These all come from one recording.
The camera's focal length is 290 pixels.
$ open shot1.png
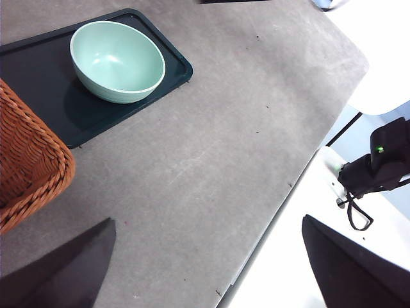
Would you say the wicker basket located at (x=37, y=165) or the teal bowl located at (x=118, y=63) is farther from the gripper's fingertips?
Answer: the teal bowl
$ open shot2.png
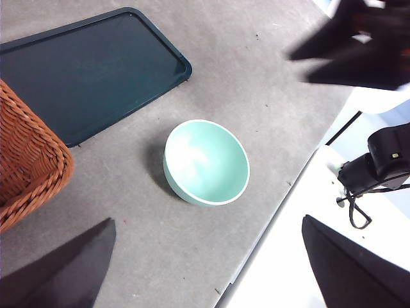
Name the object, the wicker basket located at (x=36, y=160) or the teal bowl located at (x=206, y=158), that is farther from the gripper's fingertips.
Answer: the teal bowl
